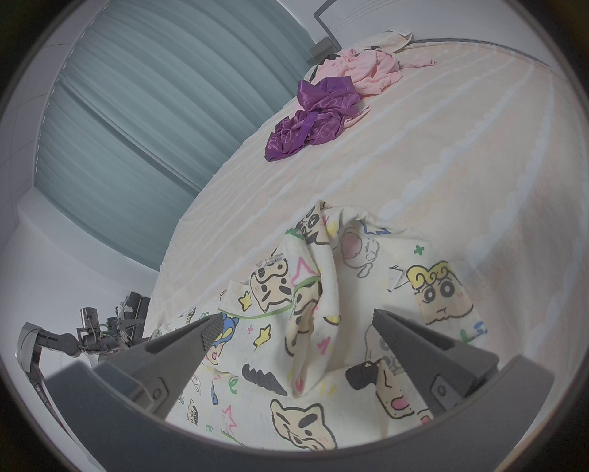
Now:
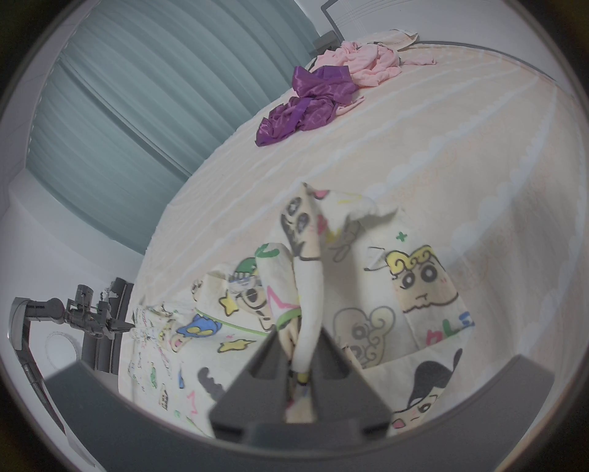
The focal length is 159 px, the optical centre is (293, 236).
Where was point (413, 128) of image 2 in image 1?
[422, 140]
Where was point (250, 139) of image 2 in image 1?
[258, 153]
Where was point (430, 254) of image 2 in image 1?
[447, 270]
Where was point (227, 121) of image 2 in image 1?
[231, 134]
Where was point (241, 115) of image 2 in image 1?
[246, 127]
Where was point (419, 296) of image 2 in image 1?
[440, 309]
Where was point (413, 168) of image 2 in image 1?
[426, 183]
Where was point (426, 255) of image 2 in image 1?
[444, 271]
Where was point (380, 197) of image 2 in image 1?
[397, 214]
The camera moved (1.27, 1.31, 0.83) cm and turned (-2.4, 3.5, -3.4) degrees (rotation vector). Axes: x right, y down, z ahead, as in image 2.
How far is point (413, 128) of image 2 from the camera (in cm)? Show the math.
Same point in image 1: (422, 140)
Lens distortion: too large to triangulate
Depth ≈ 13.2 cm
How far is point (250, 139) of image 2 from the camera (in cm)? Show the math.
Same point in image 1: (258, 153)
Lens distortion: too large to triangulate
Depth ≈ 50.1 cm
